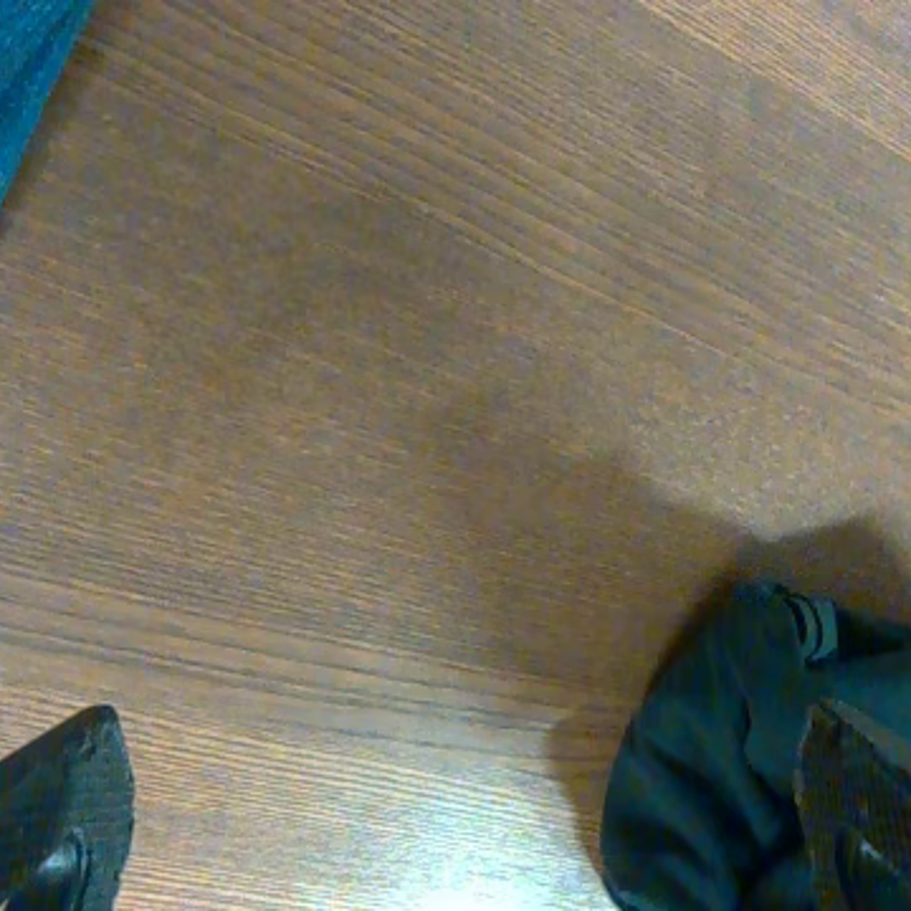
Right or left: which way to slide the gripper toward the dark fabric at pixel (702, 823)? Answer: right
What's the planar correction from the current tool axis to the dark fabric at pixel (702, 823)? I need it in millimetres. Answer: right 79 mm, down 161 mm
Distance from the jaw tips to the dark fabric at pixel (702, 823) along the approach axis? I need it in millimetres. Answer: 123 mm
